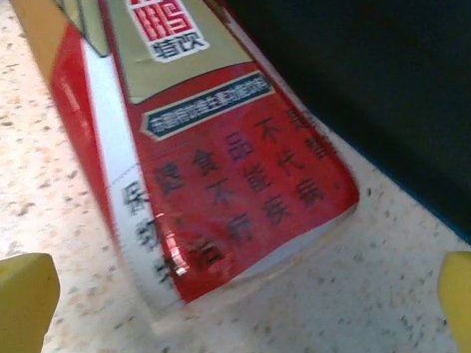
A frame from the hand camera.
the red-and-gold bottle at [189, 113] lateral side relative to the gripper = Left
the red-and-gold bottle at [189, 113] vertical displacement from end effector boresight, wrist camera = 3.3 cm up
the red-and-gold bottle at [189, 113] distance along gripper axis = 1.9 cm
